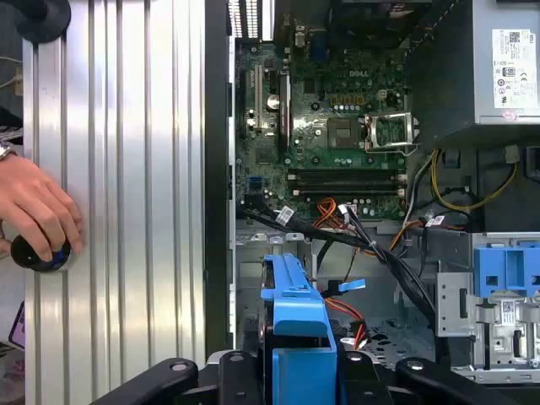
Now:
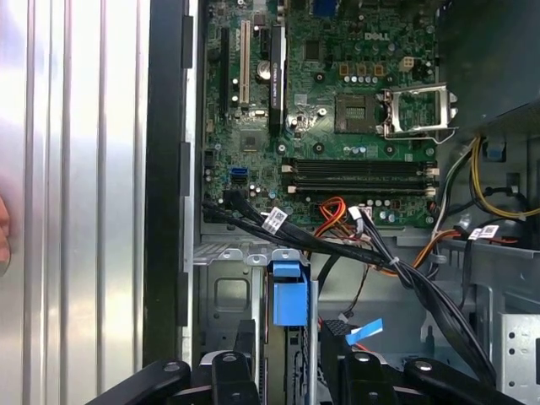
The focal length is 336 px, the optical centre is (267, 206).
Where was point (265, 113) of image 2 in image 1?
[274, 134]
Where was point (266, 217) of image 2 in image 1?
[278, 213]
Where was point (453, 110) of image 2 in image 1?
[416, 130]
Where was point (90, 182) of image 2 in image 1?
[140, 190]
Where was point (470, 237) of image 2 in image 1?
[426, 225]
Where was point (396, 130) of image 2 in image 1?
[375, 145]
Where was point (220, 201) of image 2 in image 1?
[242, 202]
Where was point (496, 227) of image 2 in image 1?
[443, 217]
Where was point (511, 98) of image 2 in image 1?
[450, 126]
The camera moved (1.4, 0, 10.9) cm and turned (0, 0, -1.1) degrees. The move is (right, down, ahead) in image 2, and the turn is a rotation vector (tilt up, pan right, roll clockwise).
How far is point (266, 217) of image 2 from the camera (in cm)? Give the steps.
Same point in image 1: (278, 213)
Lens distortion: small
Corrected for the turn = (278, 213) rotated by (0, 0, 1.1) degrees = (278, 213)
Shift in x = 278 - 266 = 12 px
Pixels from centre = 278 - 267 = 11 px
Depth = (focal length * move right - pixels from centre * move ahead) / shift = (336 * 1.4 - 11 * 10.9) / 12 = (470.4 - 119.9) / 12 = 350.5 / 12 = 29.2 cm
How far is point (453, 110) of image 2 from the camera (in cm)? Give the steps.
Same point in image 1: (416, 130)
Lens distortion: small
Corrected for the turn = (416, 130) rotated by (0, 0, 1.1) degrees = (417, 133)
Shift in x = 417 - 453 = -36 px
Pixels from centre = 417 - 267 = 150 px
Depth = (focal length * move right - pixels from centre * move ahead) / shift = (336 * 1.4 - 150 * 10.9) / (-36) = (470.4 - 1635) / (-36) = -1164.6 / (-36) = 32.3 cm
